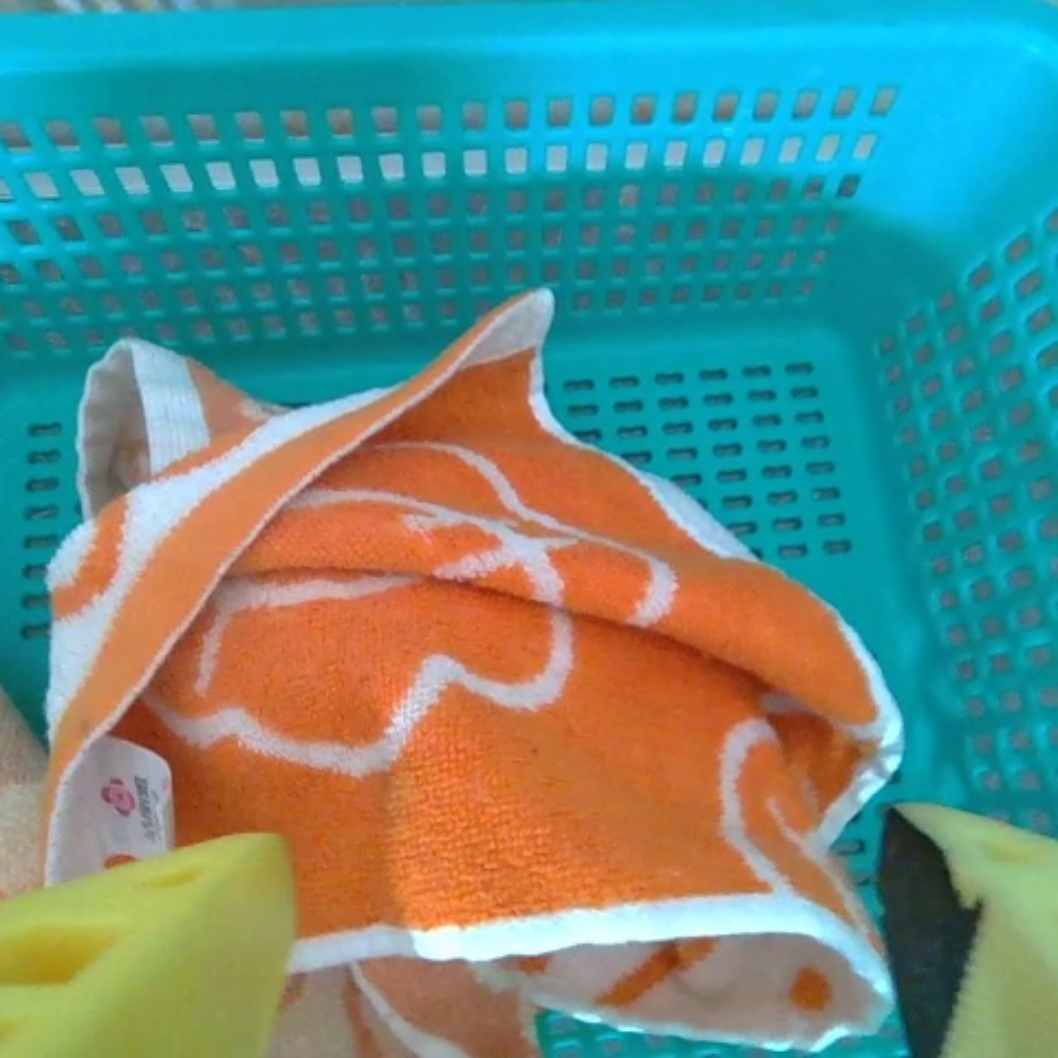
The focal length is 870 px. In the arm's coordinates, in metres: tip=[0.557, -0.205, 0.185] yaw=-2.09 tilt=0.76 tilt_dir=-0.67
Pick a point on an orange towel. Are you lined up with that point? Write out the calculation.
Orange towel: at (560, 748)
Where the gripper would land, going straight down: (534, 829)
Error right in the image ≈ 0.006 m
Error up in the image ≈ 0.014 m
Image right, in the arm's axes = (cos(yaw), sin(yaw)) = (cos(-2.09), sin(-2.09)) = (-0.496, -0.868)
Image up, in the arm's axes = (-sin(yaw), cos(yaw)) = (0.868, -0.496)
Move = error right × image right + error up × image up = 0.006 × (-0.496, -0.868) + 0.014 × (0.868, -0.496) = (0.009, -0.012) m
New position = tip + move = (0.557, -0.205) + (0.009, -0.012) = (0.566, -0.217) m
Length of the move = √(0.009² + (-0.012)²) = 0.015 m
Lined up (within 0.02 m)? 0.015 < 0.02, so yes
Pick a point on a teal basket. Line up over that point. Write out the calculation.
Teal basket: at (873, 254)
Where the gripper would land, going straight down: (534, 829)
Error right in the image ≈ 0.107 m
Error up in the image ≈ 0.162 m
Image right, in the arm's axes = (cos(yaw), sin(yaw)) = (cos(-2.09), sin(-2.09)) = (-0.496, -0.868)
Image up, in the arm's axes = (-sin(yaw), cos(yaw)) = (0.868, -0.496)
Move = error right × image right + error up × image up = 0.107 × (-0.496, -0.868) + 0.162 × (0.868, -0.496) = (0.088, -0.173) m
New position = tip + move = (0.557, -0.205) + (0.088, -0.173) = (0.645, -0.378) m
Length of the move = √(0.088² + (-0.173)²) = 0.194 m
Already lined up (within 0.02 m)? 0.194 ≥ 0.02, so no
